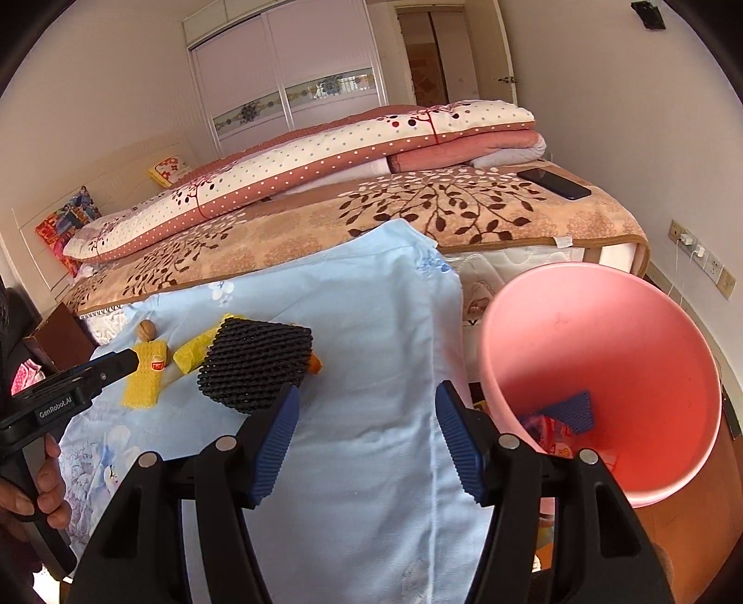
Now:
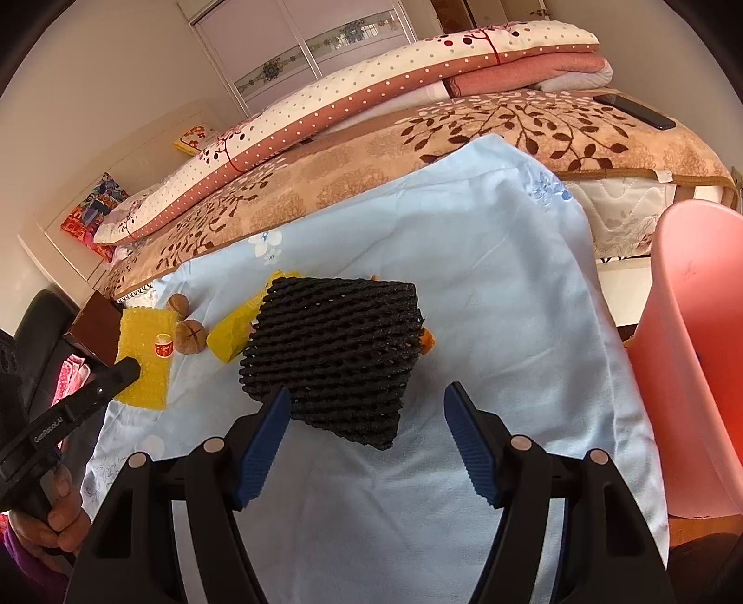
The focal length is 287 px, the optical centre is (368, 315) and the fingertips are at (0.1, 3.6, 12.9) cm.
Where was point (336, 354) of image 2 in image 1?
[259, 367]
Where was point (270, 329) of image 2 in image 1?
[220, 350]
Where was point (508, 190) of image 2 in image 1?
[400, 264]
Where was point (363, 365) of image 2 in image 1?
[274, 374]
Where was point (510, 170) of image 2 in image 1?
[407, 248]
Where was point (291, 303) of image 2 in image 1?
[235, 335]
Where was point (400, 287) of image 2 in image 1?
[300, 330]
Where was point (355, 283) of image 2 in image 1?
[275, 325]
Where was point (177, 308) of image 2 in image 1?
[147, 331]
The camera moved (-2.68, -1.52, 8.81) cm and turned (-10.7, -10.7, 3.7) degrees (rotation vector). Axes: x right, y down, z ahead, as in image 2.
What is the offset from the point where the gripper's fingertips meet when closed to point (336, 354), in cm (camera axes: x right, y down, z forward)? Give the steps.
Match in image 1: (259, 367)
Lens distortion: too large to triangulate
Estimated depth ≈ 13.2 cm
Right of the camera = (x − centre x) × depth / focal length = (336 − 368) × 13.2 / 287 = -1.5 cm
Down from the camera = (y − centre y) × depth / focal length = (354 − 315) × 13.2 / 287 = 1.8 cm
Offset = (right, down, depth) − fingertips = (-1.5, 1.8, 13.2) − (0.1, 3.6, 12.9) = (-1.6, -1.8, 0.3) cm
Between the fingers? maybe
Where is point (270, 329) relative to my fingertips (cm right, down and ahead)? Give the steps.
Match in image 1: (220, 350)
Lens distortion: too large to triangulate
Estimated depth ≈ 15.3 cm
Right of the camera ≈ -5.5 cm
Down from the camera ≈ 0.8 cm
Offset = (right, down, depth) − fingertips = (-5.5, 0.8, 15.3) − (0.1, 3.6, 12.9) = (-5.6, -2.8, 2.4) cm
Between the fingers? no
